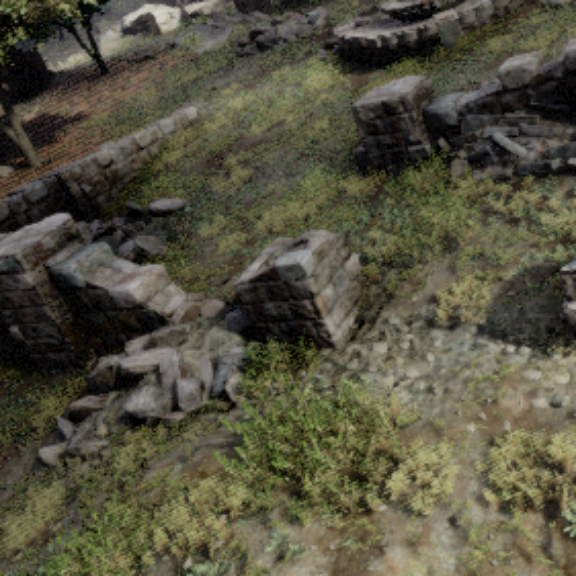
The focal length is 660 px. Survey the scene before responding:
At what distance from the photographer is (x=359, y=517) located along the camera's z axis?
22.2ft

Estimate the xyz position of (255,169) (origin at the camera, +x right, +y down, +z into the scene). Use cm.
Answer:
(-73, -308, 1680)

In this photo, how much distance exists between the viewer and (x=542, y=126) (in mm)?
10988

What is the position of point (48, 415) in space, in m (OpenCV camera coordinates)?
(-3.77, 2.00, 11.66)

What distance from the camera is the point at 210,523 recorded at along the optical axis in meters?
6.99

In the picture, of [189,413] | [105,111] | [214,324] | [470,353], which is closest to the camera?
[470,353]

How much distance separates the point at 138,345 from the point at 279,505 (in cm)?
502

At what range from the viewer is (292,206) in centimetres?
1362

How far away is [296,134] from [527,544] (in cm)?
1333

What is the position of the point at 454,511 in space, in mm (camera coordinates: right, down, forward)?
(1672, 2181, 6490)

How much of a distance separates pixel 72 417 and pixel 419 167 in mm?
7521

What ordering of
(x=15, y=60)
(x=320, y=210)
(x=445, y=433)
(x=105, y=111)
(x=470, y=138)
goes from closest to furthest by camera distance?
(x=445, y=433), (x=470, y=138), (x=320, y=210), (x=105, y=111), (x=15, y=60)

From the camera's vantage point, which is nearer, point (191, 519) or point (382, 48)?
point (191, 519)

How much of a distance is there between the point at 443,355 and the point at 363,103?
20.4 feet

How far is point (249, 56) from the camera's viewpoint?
26265 millimetres

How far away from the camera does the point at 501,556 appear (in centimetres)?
602

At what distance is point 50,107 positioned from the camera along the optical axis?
105 ft

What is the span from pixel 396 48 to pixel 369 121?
21.4 ft

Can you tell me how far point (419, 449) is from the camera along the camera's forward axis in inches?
273

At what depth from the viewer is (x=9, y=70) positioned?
35.0 metres

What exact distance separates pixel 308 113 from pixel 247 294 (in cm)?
1001

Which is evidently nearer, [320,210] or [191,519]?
[191,519]

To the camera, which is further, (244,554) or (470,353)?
(470,353)
